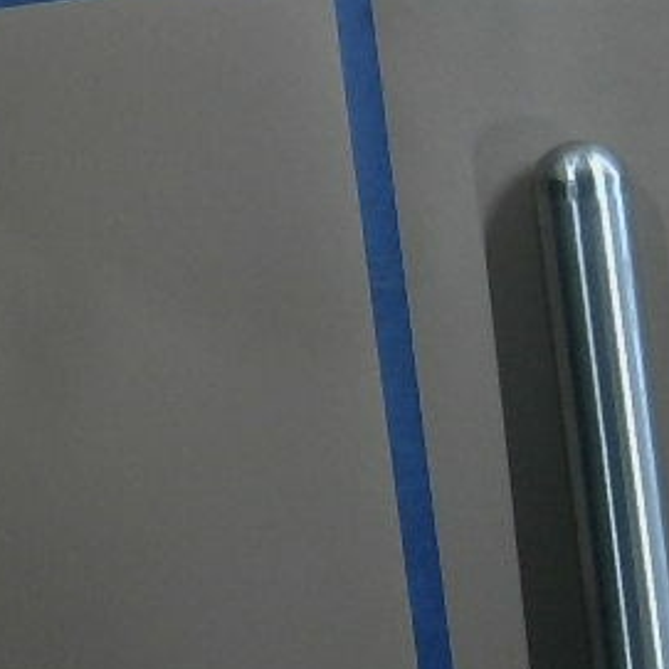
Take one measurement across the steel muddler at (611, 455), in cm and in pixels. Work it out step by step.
Actual span ≈ 1.8 cm
Edge pixels: (581, 459), (652, 450)
Apparent span = √((652 − 581)² + (459 − 450)²) = 72 px
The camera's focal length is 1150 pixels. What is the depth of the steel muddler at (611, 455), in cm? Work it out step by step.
Depth = focal length × actual span ÷ apparent span = 1150 × 1.8 ÷ 72 = 28.8 cm
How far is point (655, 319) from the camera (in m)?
0.309
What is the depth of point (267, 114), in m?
0.307
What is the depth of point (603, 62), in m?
0.303
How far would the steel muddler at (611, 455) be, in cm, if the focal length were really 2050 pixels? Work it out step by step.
Depth = focal length × actual span ÷ apparent span = 2050 × 1.8 ÷ 72 = 51.2 cm
